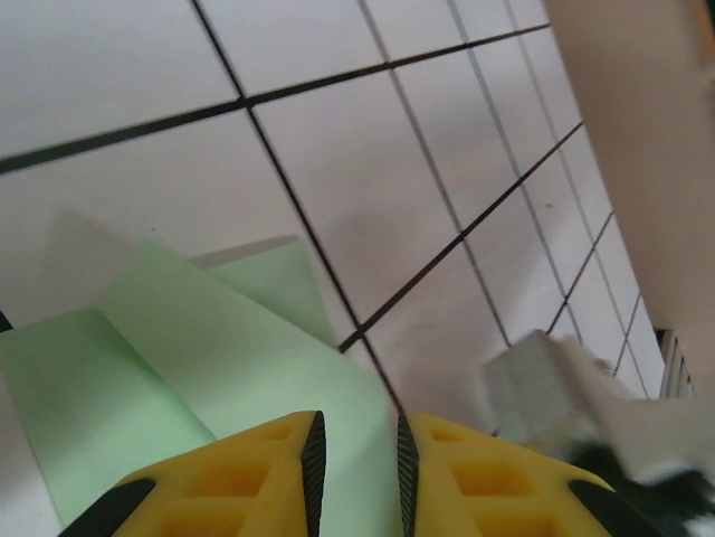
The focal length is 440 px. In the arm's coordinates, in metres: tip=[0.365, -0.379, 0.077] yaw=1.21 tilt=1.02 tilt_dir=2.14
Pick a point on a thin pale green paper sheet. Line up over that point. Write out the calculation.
Thin pale green paper sheet: at (244, 368)
Going straight down, the gripper lands at: (219, 422)
Offset right in the picture ≈ 0.007 m
Offset up in the picture ≈ 0.016 m
Picture right, in the arm's axes = (cos(yaw), sin(yaw)) = (cos(1.21), sin(1.21)) = (0.353, 0.936)
Picture up, in the arm's axes = (-sin(yaw), cos(yaw)) = (-0.936, 0.353)
Move = offset right × picture right + offset up × picture up = 0.007 × (0.353, 0.936) + 0.016 × (-0.936, 0.353) = (-0.013, 0.012) m
Target = tip + move = (0.365, -0.379) + (-0.013, 0.012) = (0.352, -0.367) m
Length of the move = √((-0.013)² + 0.012²) = 0.018 m
Lined up before the move (within 0.02 m)? 0.018 < 0.02, so yes
